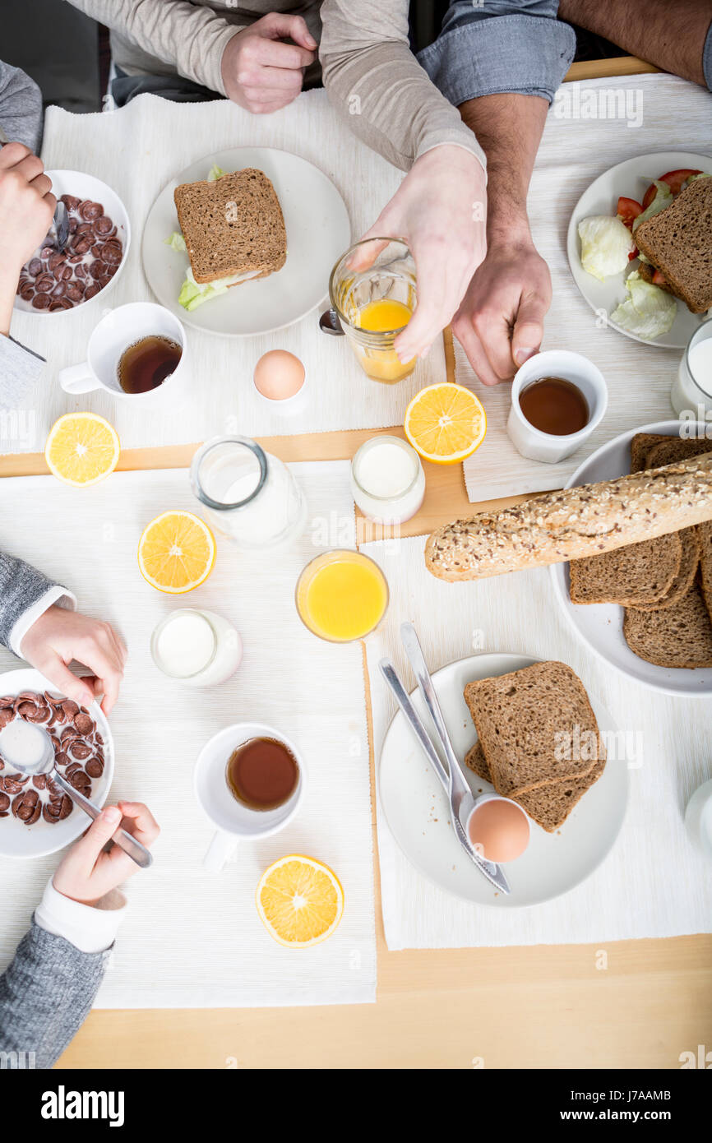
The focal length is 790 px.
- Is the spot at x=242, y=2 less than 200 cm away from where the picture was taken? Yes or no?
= Yes
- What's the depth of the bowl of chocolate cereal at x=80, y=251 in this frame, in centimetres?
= 76
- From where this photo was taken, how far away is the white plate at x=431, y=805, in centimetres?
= 64
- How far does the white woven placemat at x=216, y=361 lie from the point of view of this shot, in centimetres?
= 74
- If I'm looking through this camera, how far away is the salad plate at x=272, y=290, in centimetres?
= 75
